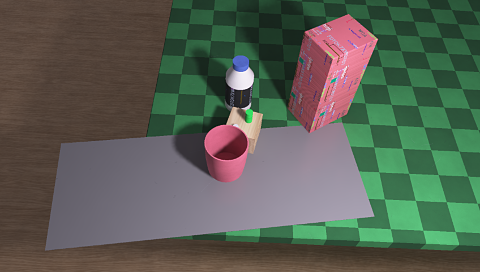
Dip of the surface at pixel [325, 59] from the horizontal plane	90°
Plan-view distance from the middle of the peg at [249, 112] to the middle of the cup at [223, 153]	8 cm
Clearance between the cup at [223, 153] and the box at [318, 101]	14 cm
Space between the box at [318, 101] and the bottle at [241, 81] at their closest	8 cm
